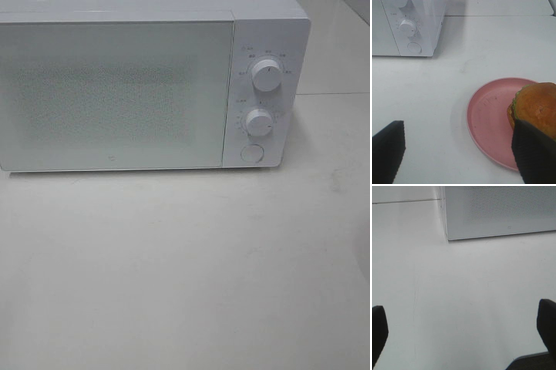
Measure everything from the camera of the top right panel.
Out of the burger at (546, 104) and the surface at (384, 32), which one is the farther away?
the surface at (384, 32)
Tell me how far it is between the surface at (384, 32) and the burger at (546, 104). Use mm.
405 millimeters
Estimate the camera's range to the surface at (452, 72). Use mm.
504 millimeters
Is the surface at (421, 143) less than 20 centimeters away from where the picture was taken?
no
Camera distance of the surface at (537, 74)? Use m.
0.491 meters
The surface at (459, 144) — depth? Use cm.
37.4 centimeters
